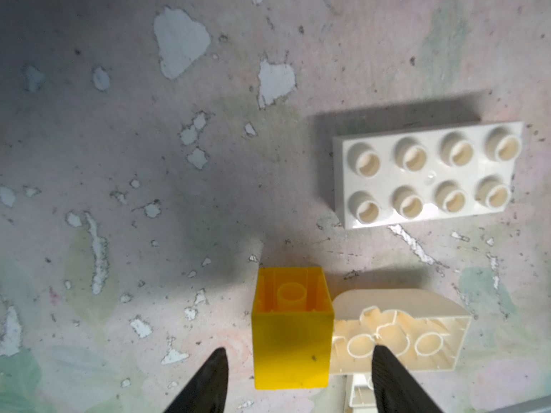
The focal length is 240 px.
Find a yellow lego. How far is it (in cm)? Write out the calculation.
Pixel: (292, 314)
Endpoints: (252, 328), (332, 327)
Size in the image = sqrt((332 - 252)**2 + (328 - 327)**2) = 80 px
Real size ~ 3.0 cm
Depth = focal length * real size / size in the image = 240 * 3.0 / 80 = 9.0 cm
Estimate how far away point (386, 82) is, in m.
0.092
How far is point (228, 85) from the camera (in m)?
0.088
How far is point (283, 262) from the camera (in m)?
0.116
